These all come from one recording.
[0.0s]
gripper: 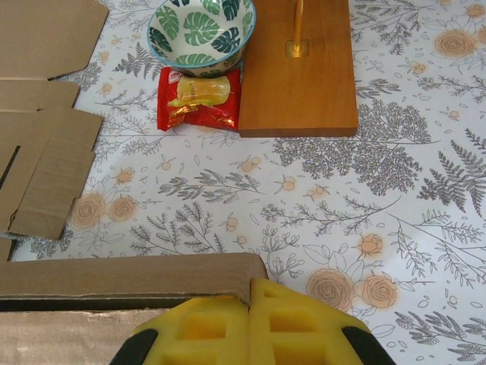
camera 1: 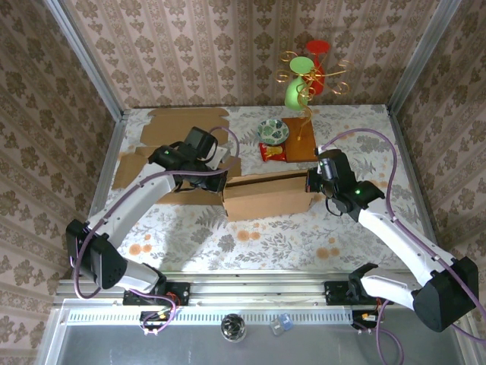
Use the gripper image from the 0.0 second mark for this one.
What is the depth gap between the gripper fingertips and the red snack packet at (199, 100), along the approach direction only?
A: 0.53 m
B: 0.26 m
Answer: B
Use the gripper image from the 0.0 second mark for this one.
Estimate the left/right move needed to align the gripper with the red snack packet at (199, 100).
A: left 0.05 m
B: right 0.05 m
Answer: A
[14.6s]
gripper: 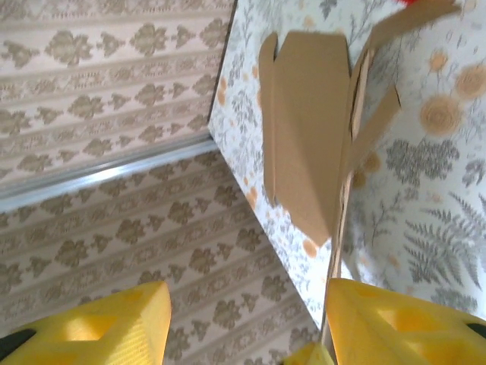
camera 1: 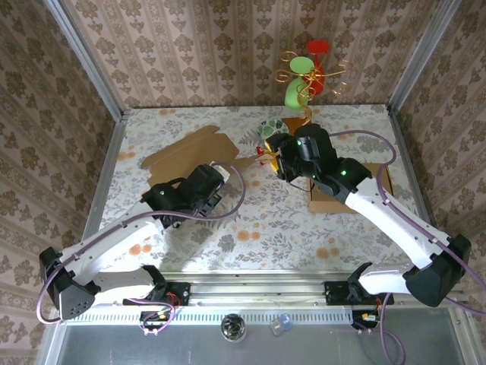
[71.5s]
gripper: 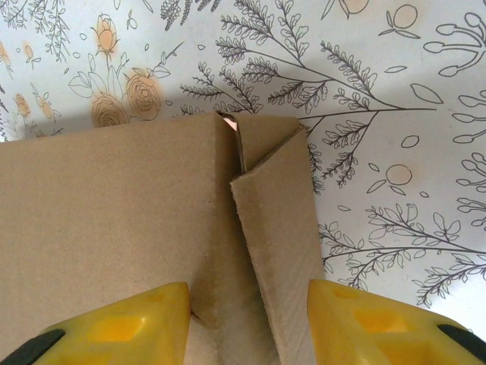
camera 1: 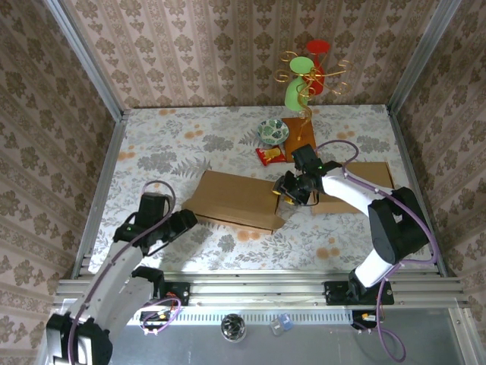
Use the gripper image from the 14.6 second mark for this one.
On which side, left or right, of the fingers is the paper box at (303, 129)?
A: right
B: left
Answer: A
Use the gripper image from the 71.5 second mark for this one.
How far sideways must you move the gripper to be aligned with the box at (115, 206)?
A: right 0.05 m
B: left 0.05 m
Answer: B
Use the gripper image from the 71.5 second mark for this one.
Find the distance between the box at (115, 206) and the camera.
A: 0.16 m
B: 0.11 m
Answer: B
